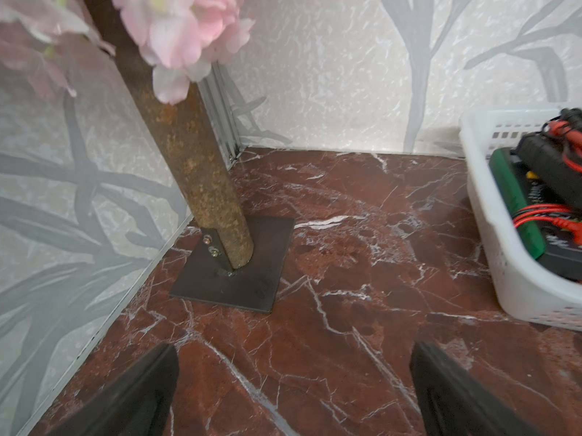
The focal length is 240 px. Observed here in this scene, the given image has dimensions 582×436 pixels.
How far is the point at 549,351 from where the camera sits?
0.22 m

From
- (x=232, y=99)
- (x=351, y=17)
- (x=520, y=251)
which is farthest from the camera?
(x=232, y=99)

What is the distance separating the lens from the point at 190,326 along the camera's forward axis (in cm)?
29.1

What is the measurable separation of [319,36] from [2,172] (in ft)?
1.47

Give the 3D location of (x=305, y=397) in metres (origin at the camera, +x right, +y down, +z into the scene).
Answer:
(0.013, 0.156, 0.228)

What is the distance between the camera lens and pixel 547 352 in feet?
0.73

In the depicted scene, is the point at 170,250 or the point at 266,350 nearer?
the point at 266,350

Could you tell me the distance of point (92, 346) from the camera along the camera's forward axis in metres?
0.29

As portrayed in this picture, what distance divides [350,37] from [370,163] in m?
0.19

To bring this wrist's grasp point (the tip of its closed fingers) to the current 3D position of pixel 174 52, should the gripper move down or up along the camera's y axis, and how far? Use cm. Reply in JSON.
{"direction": "up", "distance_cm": 12.5}

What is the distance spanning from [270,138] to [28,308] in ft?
1.53

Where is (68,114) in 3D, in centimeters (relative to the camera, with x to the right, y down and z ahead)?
(-27.3, -11.9, 30.2)

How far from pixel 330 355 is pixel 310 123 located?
412 mm

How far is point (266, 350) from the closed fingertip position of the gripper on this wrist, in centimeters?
18.5

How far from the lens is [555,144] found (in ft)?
0.77

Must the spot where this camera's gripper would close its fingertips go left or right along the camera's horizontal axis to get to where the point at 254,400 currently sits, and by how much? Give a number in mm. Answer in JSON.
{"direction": "left", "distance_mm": 35}

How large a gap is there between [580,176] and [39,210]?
533 millimetres

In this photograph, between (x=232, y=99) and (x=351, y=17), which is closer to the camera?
(x=351, y=17)

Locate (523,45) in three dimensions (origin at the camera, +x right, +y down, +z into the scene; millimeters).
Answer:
(326, -227, 339)

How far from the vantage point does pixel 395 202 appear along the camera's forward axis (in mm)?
374

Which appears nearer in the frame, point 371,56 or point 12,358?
point 12,358

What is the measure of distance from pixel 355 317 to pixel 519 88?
41.3cm

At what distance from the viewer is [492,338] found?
0.24m

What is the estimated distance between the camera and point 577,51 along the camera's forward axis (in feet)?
1.07

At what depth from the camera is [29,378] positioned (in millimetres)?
293

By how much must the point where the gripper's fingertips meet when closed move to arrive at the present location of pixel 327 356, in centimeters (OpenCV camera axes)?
(3.6, 8.1, 15.2)

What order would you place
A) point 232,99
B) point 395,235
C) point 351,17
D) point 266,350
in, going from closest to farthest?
point 266,350 → point 395,235 → point 351,17 → point 232,99
